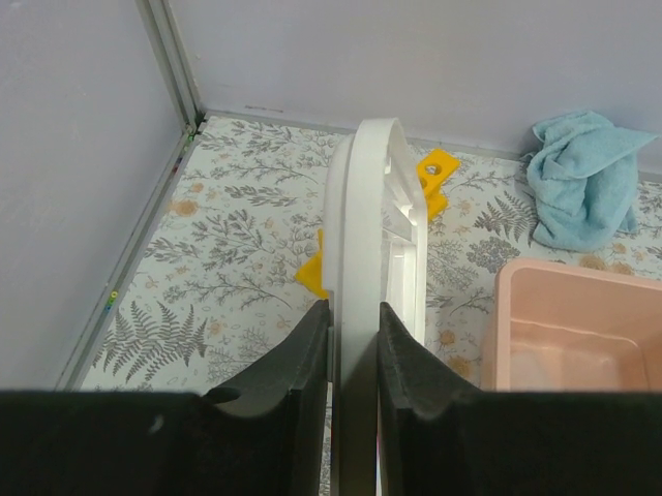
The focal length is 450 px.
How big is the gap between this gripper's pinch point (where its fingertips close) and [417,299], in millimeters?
143

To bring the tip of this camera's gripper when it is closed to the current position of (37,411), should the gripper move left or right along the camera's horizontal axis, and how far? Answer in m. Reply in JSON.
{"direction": "left", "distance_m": 0.029}

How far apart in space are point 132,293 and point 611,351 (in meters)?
0.585

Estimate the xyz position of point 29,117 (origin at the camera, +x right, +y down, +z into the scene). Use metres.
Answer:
(-0.291, -0.127, 0.448)

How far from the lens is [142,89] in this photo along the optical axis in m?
0.622

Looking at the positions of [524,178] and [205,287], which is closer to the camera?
[205,287]

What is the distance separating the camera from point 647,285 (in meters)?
0.405

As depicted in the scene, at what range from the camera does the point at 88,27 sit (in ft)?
1.657

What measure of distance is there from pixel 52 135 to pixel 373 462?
50.3 cm

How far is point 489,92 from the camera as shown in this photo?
2.046 ft

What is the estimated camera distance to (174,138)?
727mm

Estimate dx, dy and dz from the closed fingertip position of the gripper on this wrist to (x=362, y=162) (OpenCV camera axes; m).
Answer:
(0.001, -0.044, -0.024)

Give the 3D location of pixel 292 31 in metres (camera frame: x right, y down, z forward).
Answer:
(-0.052, -0.294, 0.608)

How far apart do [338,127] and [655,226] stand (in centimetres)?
50.4

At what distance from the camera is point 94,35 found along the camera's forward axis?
51.6cm

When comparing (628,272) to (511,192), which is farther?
(511,192)

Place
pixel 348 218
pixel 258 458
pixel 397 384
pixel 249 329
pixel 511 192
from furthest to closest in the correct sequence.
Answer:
pixel 511 192 → pixel 249 329 → pixel 348 218 → pixel 397 384 → pixel 258 458

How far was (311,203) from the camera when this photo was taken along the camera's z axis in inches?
25.32

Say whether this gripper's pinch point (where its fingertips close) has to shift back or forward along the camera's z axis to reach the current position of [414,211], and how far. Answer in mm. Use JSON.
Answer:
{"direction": "forward", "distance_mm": 85}

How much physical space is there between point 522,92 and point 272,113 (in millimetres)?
386

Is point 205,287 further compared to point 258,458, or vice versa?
point 205,287

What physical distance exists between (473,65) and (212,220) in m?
0.416

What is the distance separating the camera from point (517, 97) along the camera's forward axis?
2.036ft

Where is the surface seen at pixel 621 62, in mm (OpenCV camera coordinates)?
(375, -240, 548)

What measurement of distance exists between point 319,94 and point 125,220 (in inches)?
13.19

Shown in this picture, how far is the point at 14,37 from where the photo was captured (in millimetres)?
421

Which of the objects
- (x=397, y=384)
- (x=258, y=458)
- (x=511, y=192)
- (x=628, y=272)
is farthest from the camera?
(x=511, y=192)
